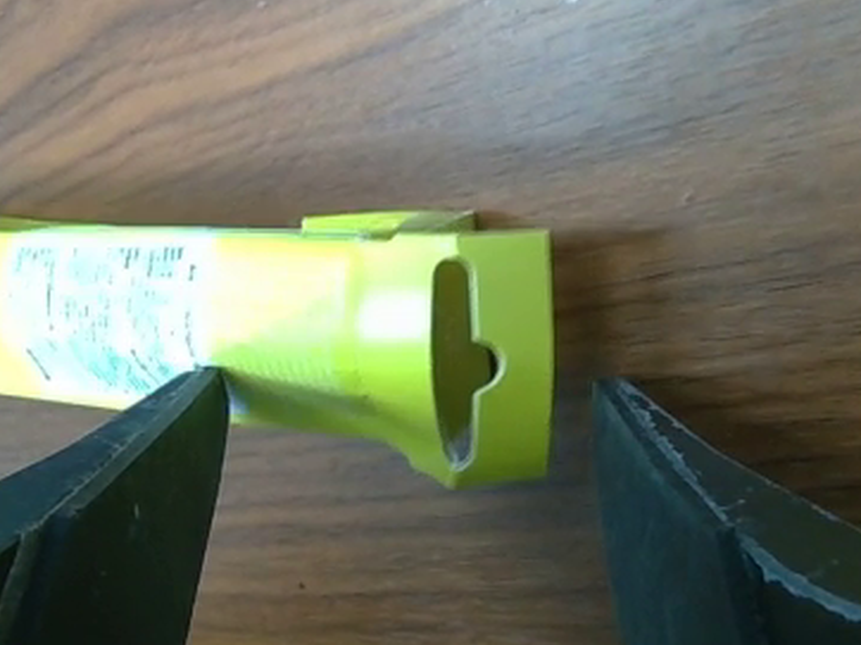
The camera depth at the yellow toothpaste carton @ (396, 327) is 12.8 cm.
